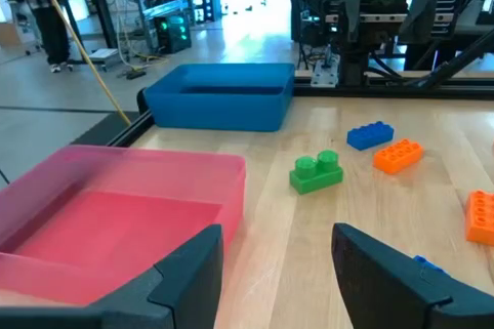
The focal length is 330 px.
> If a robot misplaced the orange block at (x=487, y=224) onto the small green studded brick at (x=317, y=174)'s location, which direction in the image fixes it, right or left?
right
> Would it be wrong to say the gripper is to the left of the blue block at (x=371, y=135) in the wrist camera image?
no
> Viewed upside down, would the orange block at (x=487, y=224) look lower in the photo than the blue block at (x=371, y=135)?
no
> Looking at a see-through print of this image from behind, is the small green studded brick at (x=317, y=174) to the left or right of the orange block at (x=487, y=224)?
right
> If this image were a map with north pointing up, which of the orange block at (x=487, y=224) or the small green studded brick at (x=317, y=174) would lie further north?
the small green studded brick
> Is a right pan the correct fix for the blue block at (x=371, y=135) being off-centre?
yes
